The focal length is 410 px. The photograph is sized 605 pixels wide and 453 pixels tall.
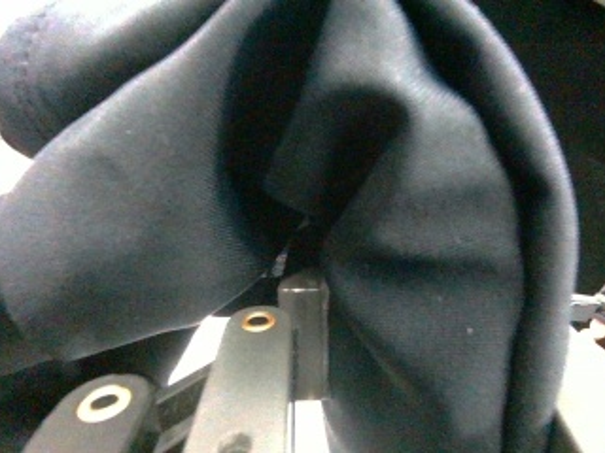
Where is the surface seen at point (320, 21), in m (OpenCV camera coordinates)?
(0.003, -0.032, 0.064)

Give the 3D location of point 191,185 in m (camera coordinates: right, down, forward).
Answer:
(-0.020, -0.007, 0.076)

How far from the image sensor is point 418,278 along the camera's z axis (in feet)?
0.204

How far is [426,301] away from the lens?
62 mm

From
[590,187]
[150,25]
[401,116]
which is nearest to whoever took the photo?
[401,116]

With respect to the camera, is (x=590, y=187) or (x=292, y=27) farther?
(x=590, y=187)

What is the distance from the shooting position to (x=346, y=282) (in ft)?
0.232

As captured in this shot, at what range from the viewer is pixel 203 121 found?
0.238 feet

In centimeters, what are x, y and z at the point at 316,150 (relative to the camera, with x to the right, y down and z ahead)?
(0.3, -1.3, 7.2)

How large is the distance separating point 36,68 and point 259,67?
0.058m

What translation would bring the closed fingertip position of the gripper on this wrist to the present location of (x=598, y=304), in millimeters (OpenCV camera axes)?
(225, 58, 205)

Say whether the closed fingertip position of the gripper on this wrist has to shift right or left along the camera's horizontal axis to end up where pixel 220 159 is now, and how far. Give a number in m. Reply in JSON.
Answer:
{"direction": "left", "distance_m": 0.034}

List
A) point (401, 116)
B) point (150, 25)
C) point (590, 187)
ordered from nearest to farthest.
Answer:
point (401, 116) → point (150, 25) → point (590, 187)

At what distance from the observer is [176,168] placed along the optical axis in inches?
2.95

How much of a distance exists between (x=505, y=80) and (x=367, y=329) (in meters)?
0.043

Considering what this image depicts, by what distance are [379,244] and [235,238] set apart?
1.24 inches

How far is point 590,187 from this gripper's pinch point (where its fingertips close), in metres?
1.146

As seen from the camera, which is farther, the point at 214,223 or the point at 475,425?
the point at 214,223

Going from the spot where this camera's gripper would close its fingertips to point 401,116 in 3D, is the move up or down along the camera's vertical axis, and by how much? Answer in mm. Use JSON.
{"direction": "up", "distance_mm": 24}

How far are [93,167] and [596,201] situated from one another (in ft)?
4.014

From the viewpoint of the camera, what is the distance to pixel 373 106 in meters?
0.061

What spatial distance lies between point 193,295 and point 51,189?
0.103 ft

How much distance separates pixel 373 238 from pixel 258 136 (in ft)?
0.096

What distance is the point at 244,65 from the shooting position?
6.9cm

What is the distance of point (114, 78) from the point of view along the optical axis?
0.281ft

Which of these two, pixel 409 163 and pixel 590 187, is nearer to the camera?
pixel 409 163

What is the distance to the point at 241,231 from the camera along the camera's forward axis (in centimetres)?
8.4
